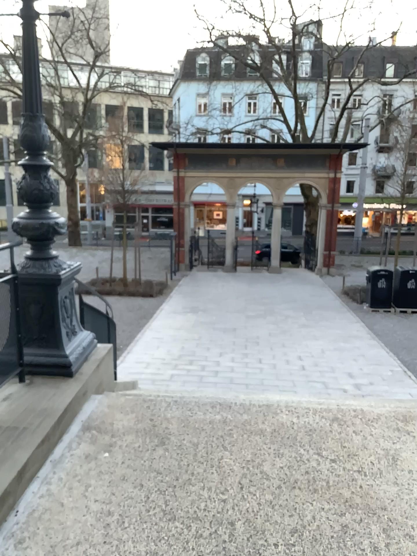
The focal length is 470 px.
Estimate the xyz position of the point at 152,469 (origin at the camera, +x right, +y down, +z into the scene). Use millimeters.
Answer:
(-311, 1102, 2604)

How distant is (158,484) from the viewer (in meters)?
2.47

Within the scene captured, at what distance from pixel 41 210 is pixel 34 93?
83 cm

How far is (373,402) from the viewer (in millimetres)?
3477

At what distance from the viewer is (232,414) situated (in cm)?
322

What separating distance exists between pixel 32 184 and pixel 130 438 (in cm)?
191

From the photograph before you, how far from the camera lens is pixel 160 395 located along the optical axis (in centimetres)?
348

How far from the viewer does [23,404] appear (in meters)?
2.98

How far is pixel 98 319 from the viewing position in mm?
4785

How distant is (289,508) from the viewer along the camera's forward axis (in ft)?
7.60

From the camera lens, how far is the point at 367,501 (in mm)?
2359

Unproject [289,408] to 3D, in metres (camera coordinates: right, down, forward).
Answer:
(0.58, 0.98, 3.33)

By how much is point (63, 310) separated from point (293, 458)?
78.1 inches

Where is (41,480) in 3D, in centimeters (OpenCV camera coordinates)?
(-89, 111, 249)

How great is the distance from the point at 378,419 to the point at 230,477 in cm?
124

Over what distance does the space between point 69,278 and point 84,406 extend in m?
0.99

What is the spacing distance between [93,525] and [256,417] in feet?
4.43

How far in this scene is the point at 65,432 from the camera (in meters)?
2.92
